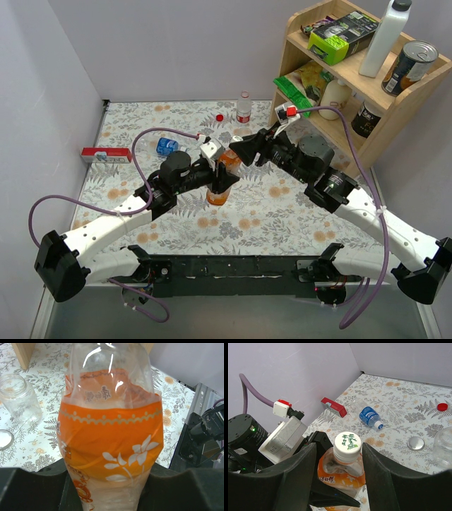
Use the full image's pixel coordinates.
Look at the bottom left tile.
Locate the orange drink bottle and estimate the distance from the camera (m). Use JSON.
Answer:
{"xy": [109, 448], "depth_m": 0.061}

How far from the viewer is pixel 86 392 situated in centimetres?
6.4

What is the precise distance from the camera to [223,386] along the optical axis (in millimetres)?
580

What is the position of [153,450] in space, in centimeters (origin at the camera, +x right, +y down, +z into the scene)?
(2.2, 1.1, 6.8)

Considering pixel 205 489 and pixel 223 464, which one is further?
pixel 223 464

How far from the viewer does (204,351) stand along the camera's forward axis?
526mm

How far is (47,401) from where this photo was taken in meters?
0.42

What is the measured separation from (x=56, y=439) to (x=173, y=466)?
1.120 ft

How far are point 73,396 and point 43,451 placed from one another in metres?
0.33

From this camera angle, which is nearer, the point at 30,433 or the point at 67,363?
the point at 30,433

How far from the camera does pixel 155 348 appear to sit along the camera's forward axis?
599mm

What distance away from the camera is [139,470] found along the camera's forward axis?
0.07m

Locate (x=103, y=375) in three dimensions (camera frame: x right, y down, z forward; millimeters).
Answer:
(-3, -26, 66)

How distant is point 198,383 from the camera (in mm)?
613

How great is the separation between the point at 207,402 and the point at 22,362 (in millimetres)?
709

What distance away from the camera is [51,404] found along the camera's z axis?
0.42 metres

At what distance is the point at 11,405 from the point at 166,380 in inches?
22.02

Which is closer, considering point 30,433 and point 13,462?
point 13,462
